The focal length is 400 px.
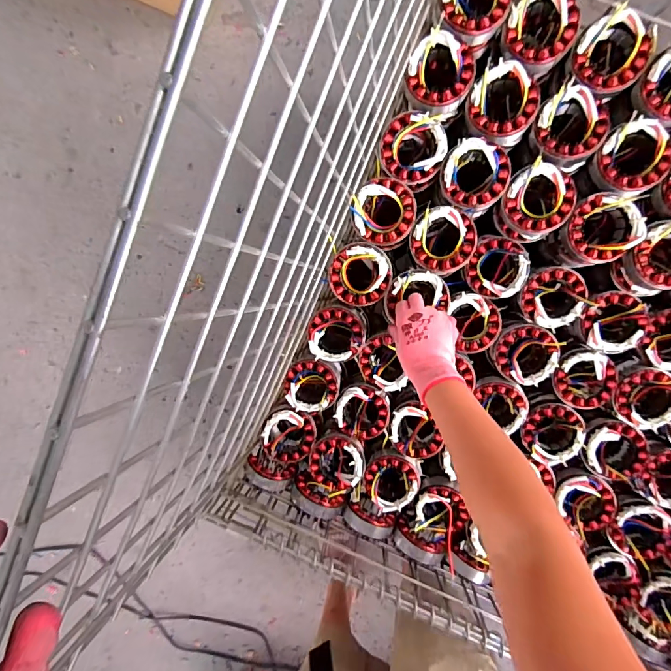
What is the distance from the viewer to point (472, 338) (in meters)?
0.61

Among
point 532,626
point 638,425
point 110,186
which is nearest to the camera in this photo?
point 532,626

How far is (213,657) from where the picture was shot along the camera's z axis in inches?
45.27

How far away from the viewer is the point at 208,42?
92.2 cm

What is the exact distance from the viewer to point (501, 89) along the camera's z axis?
52.7 cm

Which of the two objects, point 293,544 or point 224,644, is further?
point 224,644

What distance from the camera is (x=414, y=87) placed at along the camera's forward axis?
515 mm

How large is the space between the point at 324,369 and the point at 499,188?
34.6cm

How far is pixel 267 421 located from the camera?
626 mm

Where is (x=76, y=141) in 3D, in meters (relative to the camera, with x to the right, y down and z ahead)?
(-0.624, -0.466, 0.972)

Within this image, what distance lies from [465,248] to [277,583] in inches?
40.34

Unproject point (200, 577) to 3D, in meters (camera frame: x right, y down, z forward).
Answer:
(-0.374, 0.670, 1.115)

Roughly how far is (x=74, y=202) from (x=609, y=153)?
1116mm

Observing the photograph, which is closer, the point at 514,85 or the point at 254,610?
the point at 514,85

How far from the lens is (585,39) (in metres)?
0.49

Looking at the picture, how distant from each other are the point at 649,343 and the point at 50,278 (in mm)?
1302

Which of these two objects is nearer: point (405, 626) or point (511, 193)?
point (511, 193)

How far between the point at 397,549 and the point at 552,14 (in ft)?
2.55

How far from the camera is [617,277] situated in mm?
571

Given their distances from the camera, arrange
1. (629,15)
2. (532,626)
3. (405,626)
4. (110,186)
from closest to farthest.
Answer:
(532,626) → (629,15) → (405,626) → (110,186)

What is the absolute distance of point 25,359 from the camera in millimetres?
1086

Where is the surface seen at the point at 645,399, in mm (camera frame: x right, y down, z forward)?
(475, 97, 618)

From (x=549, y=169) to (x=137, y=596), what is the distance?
139.5 cm
